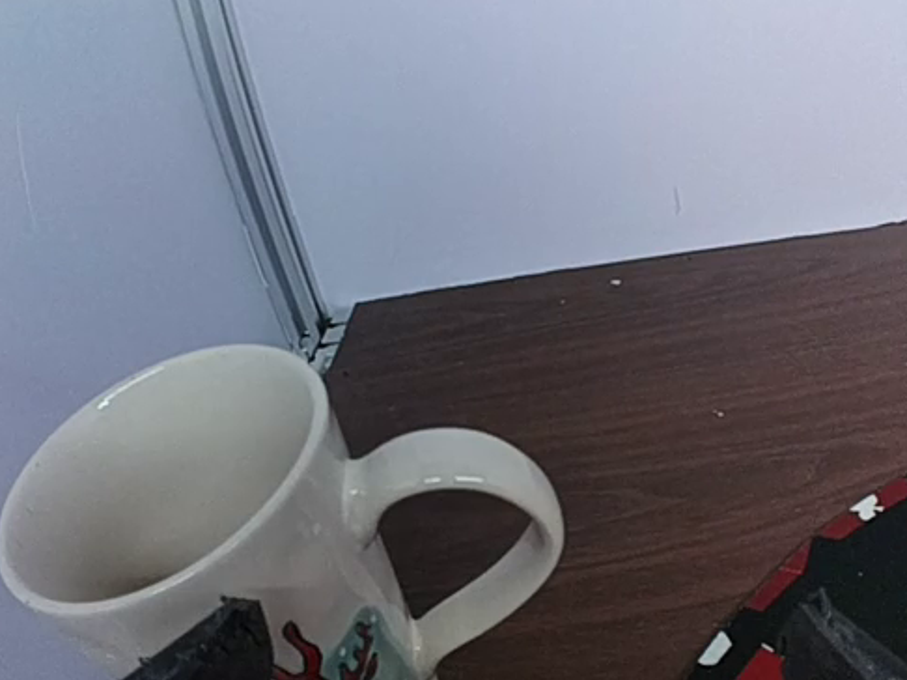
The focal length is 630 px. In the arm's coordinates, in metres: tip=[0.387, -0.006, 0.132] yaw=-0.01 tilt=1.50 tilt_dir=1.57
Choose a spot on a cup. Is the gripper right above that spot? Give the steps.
Cup: at (206, 482)
Going straight down, the gripper lands: below the image
Offset right in the image: about -0.101 m
Offset up in the image: about 0.067 m
Image right, in the arm's axes = (cos(yaw), sin(yaw)) = (cos(-0.01), sin(-0.01)) = (1.000, -0.010)
Image up, in the arm's axes = (-sin(yaw), cos(yaw)) = (0.010, 1.000)
Move = offset right * image right + offset up * image up = -0.101 * (1.000, -0.010) + 0.067 * (0.010, 1.000) = (-0.100, 0.068) m
Target = tip + move = (0.387, -0.006) + (-0.100, 0.068) = (0.287, 0.062) m
Distance to move = sqrt((-0.100)^2 + 0.068^2) = 0.121 m
Lined up (within 0.02 m)? 0.121 >= 0.02, so no
